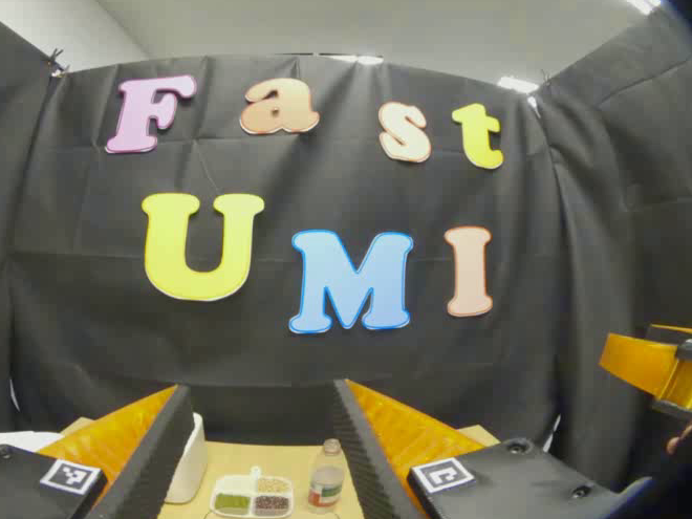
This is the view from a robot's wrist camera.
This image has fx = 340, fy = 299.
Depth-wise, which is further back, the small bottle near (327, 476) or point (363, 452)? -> the small bottle near (327, 476)
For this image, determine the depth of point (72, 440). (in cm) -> 7.2cm
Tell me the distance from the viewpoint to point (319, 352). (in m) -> 0.913m
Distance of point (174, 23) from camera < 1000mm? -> no
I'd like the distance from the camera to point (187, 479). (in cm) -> 47.3cm
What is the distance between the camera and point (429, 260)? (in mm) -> 998mm
